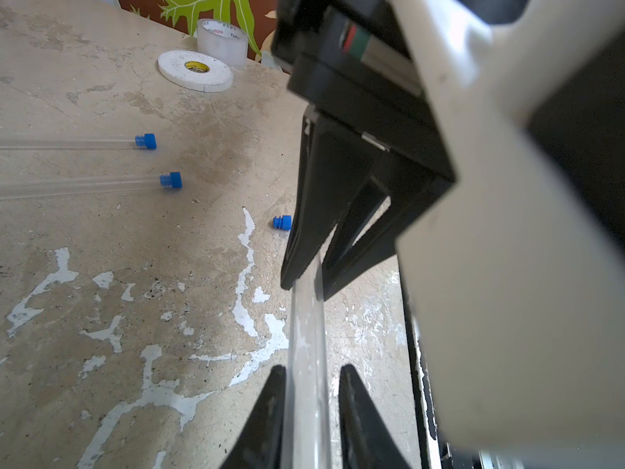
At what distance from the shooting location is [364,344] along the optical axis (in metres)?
0.251

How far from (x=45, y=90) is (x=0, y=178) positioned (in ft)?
0.520

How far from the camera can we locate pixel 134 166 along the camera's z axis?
29.9 centimetres

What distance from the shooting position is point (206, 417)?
7.23 inches

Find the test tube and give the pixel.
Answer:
[307, 345]

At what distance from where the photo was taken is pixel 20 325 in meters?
0.183

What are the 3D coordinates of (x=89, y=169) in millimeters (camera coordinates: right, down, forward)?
(-236, -65, 279)

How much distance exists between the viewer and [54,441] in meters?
0.156

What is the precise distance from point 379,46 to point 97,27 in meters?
0.645

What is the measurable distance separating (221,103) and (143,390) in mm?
394

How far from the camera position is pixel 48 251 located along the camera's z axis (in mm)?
218

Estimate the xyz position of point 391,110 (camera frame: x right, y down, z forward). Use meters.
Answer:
(0.023, -0.034, 0.076)

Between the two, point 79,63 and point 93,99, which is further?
point 79,63

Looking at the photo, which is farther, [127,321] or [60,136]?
[60,136]

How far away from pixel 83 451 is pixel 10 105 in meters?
0.361

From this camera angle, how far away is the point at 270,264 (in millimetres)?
274

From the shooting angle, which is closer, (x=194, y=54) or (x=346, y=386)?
(x=346, y=386)

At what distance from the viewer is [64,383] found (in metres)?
0.172
